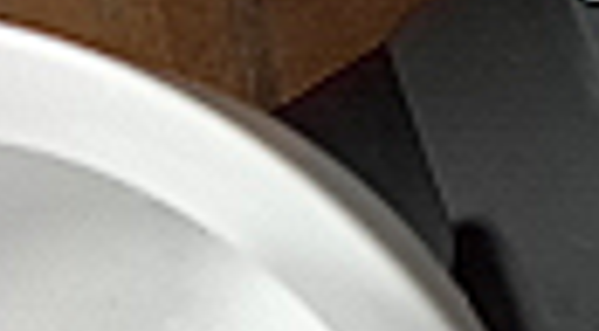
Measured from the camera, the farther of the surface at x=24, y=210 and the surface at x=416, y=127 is the surface at x=416, y=127.
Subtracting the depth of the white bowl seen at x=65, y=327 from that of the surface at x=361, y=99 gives 403 mm.
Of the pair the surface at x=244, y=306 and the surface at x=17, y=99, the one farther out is the surface at x=244, y=306.
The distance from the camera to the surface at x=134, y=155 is 115 mm.
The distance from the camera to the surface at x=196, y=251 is 156 mm.
